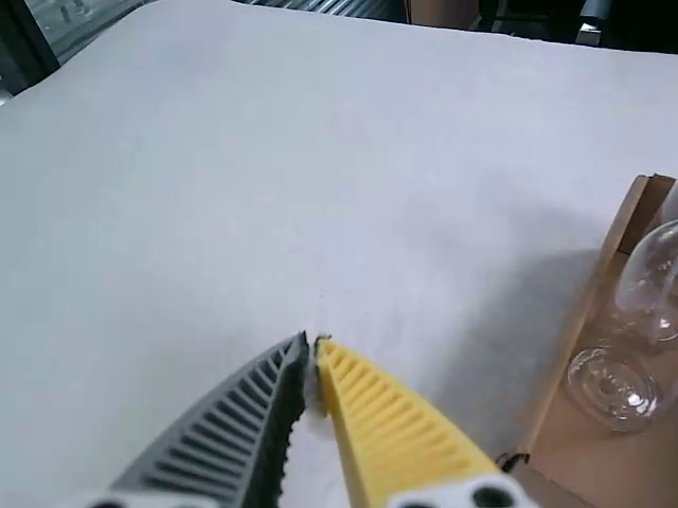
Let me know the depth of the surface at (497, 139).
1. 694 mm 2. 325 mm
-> 2
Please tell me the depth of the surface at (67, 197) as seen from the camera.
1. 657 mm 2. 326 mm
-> 2
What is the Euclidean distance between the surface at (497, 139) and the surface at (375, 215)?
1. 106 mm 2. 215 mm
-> 1
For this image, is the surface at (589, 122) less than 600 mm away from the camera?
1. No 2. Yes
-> 2
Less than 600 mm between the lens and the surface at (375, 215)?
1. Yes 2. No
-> 1
